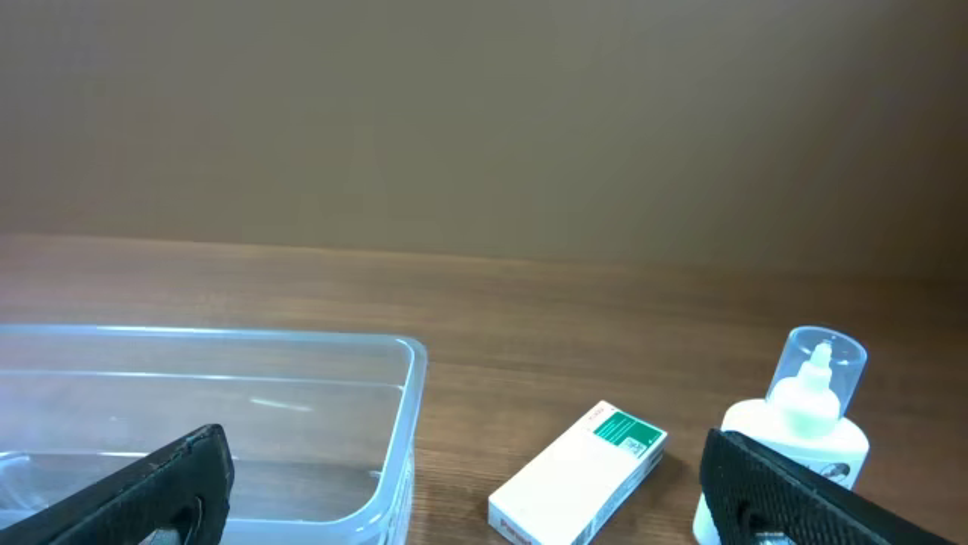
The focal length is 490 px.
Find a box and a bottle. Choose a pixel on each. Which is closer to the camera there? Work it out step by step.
Box: at (555, 501), depth ~ 27.4 cm
Bottle: at (794, 421), depth ~ 22.3 cm
Comparison: 22.3 < 27.4
Answer: bottle
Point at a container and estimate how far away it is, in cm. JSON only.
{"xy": [109, 388], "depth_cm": 32.1}
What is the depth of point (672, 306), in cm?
53.0
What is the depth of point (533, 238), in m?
0.627
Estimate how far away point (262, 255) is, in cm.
64.3
